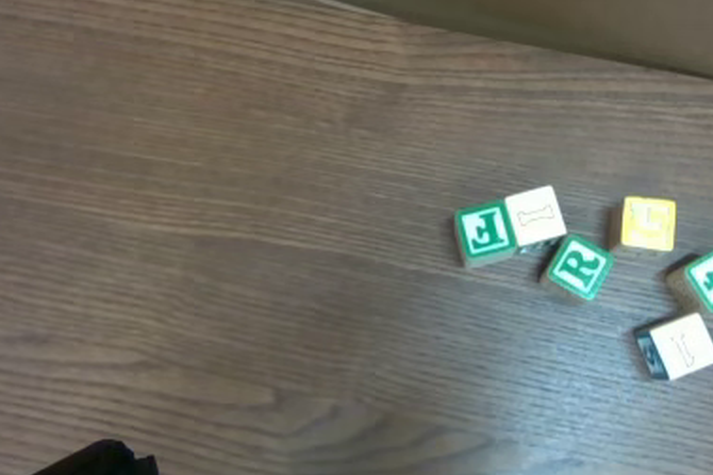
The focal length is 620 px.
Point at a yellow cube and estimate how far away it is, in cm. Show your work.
Location: (644, 219)
Opposite edges: (612, 222), (674, 225)
Size in the image = √((674 - 612)² + (225 - 222)²) = 62 px
Actual size ≈ 3.5 cm
Depth = focal length × actual size / size in the image = 620 × 3.5 / 62 = 35.0 cm
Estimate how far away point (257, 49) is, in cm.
41.4
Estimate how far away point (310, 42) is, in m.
0.414
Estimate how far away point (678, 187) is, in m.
0.392
